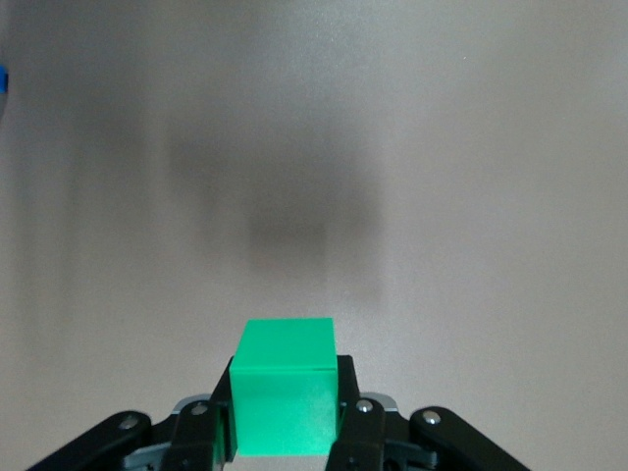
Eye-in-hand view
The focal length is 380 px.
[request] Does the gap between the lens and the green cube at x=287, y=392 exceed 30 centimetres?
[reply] Nope
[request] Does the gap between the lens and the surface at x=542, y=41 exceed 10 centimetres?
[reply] Yep
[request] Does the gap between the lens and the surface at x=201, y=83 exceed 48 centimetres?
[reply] Nope
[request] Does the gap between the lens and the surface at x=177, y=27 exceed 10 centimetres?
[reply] Yep
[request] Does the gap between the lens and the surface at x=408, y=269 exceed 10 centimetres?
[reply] Yep
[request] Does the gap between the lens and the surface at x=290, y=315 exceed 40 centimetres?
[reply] Nope
